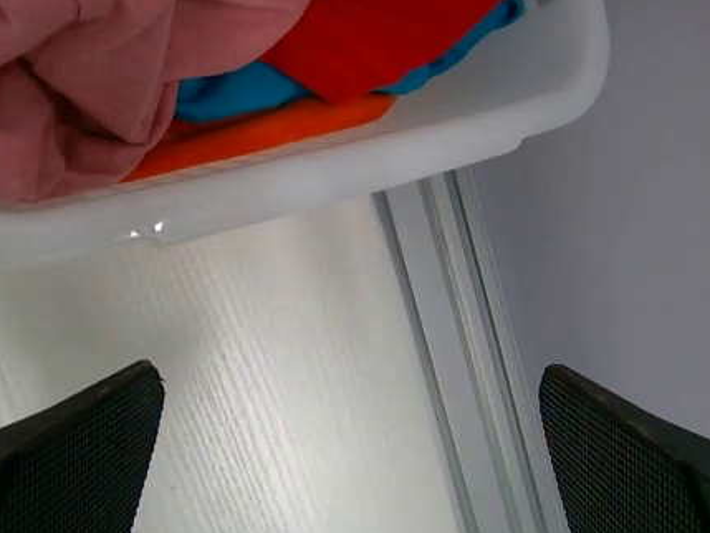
Distance from the fingertips to the white plastic basket at (x=533, y=76): 18cm.
The red cloth at (x=386, y=12) sits 14cm from the gripper's fingertips.
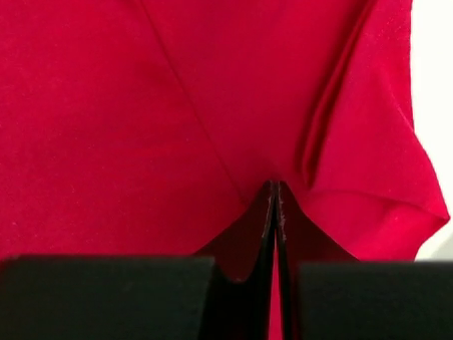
Distance from the fingertips to the red cloth at (x=176, y=54): 6cm.
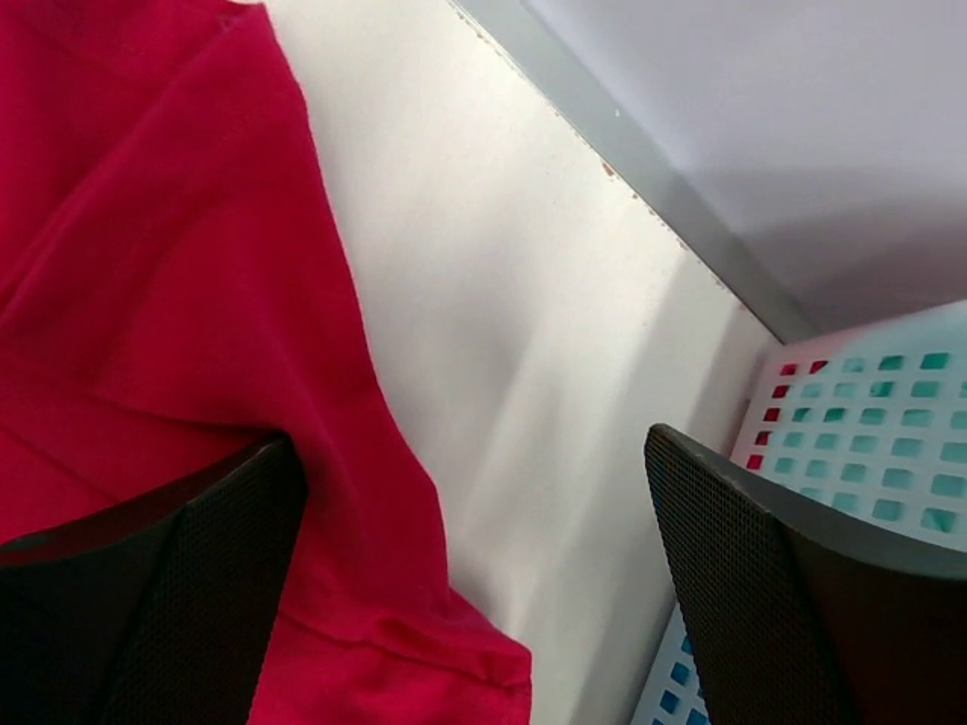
Distance from the fingertips to the red cloth at (x=179, y=313): 7cm.
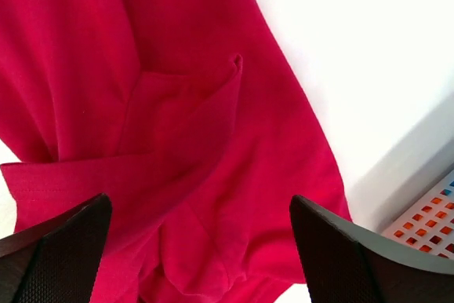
Distance from the fingertips to the red cloth at (x=146, y=90): 7cm.
